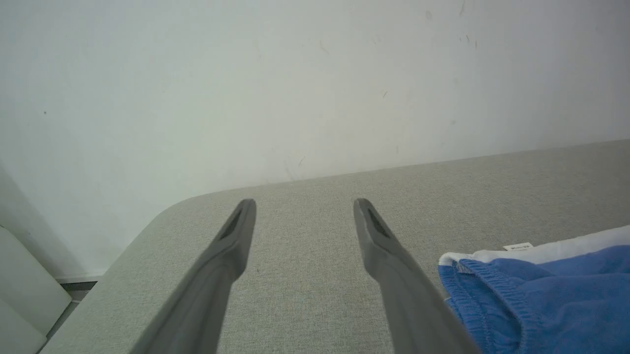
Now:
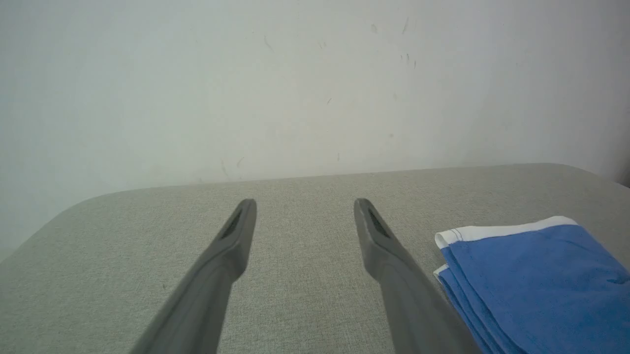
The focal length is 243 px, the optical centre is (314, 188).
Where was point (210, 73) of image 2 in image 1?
[273, 82]
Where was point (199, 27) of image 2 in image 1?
[261, 41]
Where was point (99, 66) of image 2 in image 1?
[181, 87]
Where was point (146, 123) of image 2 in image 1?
[220, 133]
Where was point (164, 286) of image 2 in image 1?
[258, 271]
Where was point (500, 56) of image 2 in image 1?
[574, 24]
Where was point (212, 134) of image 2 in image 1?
[276, 138]
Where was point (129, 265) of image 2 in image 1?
hidden
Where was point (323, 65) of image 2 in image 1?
[378, 59]
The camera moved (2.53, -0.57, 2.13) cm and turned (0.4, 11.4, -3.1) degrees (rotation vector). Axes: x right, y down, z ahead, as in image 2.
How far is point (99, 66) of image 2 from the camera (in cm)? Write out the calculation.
Same point in image 1: (181, 87)
Lens distortion: too large to triangulate
Depth: about 42.1 cm
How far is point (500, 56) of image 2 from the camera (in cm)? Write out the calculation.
Same point in image 1: (574, 24)
Lens distortion: too large to triangulate
Depth: about 51.4 cm
